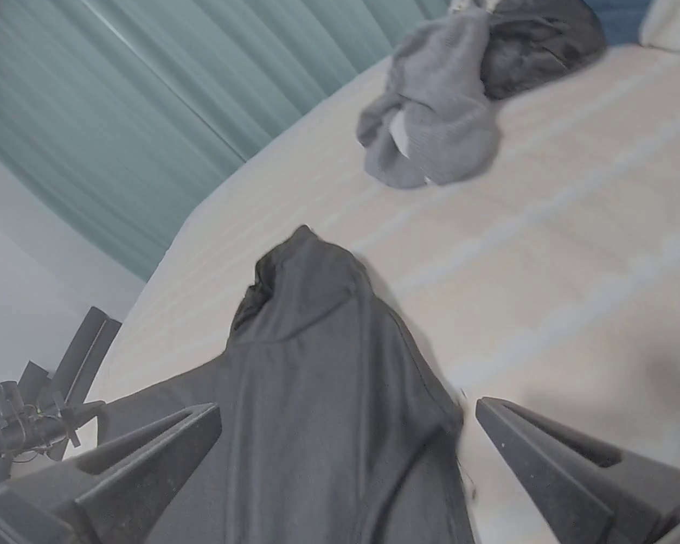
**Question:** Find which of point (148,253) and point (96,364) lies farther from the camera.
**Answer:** Point (148,253) is further away.

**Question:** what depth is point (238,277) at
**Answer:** The camera is 41.5 cm from point (238,277).

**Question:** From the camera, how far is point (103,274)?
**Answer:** 195.8 cm, roughly.

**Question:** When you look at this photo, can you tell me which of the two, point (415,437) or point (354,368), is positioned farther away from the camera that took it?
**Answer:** Point (354,368) is more distant.

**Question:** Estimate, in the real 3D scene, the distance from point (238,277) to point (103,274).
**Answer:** Approximately 240.7 cm.

